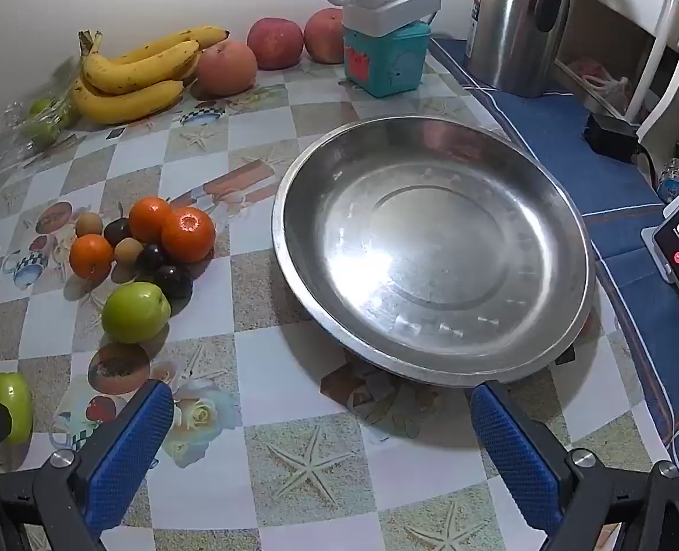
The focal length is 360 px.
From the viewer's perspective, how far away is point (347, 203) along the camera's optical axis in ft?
0.910

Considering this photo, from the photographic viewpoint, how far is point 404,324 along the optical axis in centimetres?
22.5

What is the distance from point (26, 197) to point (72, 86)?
0.541 ft

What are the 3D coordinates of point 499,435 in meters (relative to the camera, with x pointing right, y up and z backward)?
(0.046, -0.045, -0.087)

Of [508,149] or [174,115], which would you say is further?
[174,115]

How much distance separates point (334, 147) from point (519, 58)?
30.8 cm

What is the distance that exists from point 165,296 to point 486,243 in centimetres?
24.0

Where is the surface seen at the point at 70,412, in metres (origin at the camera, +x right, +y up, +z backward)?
(-0.187, -0.096, -0.184)

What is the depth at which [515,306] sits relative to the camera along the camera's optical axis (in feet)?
0.759

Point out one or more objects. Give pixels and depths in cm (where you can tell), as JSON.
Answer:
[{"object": "oval fruit", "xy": [12, 404]}, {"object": "white lamp socket", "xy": [404, 7], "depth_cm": 27.3}, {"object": "empty steel dish", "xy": [525, 346], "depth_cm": 20.3}, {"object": "stand", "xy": [660, 256]}]

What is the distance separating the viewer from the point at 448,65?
0.424 m

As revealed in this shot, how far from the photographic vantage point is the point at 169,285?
0.721 ft

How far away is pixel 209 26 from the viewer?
35.4cm

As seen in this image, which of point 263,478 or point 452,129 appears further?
point 452,129

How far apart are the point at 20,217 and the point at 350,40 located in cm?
42.6

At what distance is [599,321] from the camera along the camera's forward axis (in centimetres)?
22.3

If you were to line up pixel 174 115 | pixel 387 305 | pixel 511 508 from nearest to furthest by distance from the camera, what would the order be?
pixel 511 508
pixel 387 305
pixel 174 115

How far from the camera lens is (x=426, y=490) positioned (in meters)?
0.171
